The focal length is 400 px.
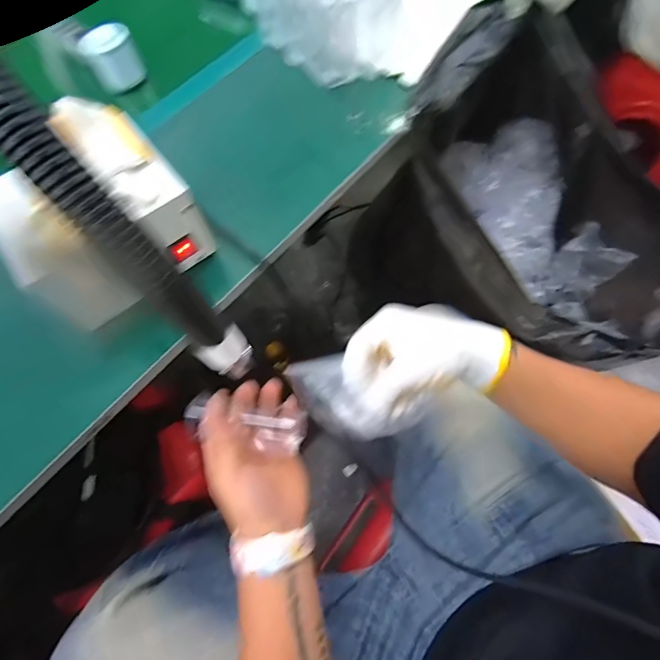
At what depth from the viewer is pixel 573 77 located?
0.626 metres

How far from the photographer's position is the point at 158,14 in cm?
111.5

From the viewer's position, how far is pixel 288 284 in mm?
1165

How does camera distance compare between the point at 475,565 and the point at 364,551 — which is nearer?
the point at 475,565

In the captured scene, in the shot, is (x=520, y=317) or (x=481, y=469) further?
(x=520, y=317)

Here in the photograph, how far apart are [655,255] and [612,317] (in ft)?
0.419

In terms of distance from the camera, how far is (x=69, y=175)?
0.597ft

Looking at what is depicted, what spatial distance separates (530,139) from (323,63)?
0.460m

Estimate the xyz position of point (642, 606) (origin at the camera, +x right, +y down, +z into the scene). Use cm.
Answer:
(18.1, 16.0, 23.4)

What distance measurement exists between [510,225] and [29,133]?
0.709m

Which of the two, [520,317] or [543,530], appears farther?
[520,317]

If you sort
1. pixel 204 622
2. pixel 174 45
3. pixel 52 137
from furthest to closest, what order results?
pixel 174 45, pixel 204 622, pixel 52 137

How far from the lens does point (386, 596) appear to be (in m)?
0.444

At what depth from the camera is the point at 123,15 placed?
1117 millimetres

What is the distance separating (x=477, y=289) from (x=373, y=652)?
449mm

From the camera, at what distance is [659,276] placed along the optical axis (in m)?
0.656

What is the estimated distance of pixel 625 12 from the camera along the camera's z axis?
94.6 cm

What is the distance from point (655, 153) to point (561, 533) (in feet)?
4.060

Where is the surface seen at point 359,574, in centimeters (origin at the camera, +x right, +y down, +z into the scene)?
(3.4, 28.5, 47.3)

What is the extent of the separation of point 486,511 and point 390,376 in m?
0.207

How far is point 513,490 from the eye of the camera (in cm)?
45.3

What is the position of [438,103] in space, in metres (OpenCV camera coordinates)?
(0.149, -0.313, 0.559)

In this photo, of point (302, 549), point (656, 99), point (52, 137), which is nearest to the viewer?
point (52, 137)
